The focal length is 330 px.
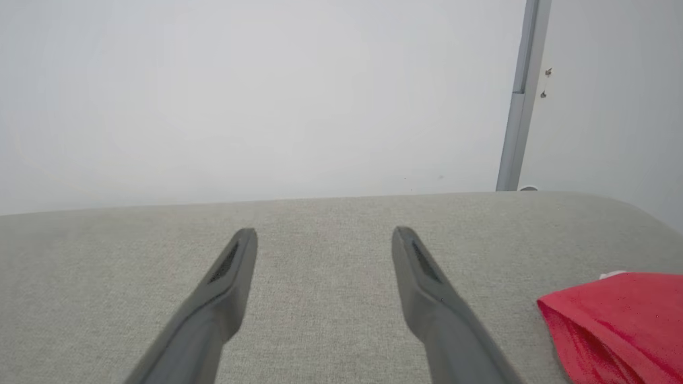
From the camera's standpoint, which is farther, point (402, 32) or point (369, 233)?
point (402, 32)

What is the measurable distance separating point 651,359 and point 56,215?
26.43 inches

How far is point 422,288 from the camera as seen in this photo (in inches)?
3.27

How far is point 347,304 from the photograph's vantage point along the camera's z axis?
27.7 centimetres

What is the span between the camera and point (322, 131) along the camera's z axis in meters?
0.583

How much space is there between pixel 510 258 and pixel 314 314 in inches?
7.64

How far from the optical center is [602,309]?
227 millimetres

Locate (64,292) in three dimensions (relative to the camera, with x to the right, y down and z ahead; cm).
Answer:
(-27.0, 9.9, 30.3)

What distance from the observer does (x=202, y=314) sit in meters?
0.072

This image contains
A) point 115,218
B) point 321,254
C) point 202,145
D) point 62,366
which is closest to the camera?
point 62,366

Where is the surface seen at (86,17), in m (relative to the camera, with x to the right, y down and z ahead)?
(-0.402, -0.275, 0.477)

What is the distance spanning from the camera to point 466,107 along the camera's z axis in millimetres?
570

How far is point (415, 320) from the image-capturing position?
85 millimetres

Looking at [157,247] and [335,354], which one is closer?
[335,354]

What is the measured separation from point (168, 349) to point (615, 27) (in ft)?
2.456

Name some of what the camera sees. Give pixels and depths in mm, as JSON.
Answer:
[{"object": "garment", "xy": [655, 329], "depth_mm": 199}]

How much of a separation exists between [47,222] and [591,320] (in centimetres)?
63.4

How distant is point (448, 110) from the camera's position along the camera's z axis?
57.2 cm
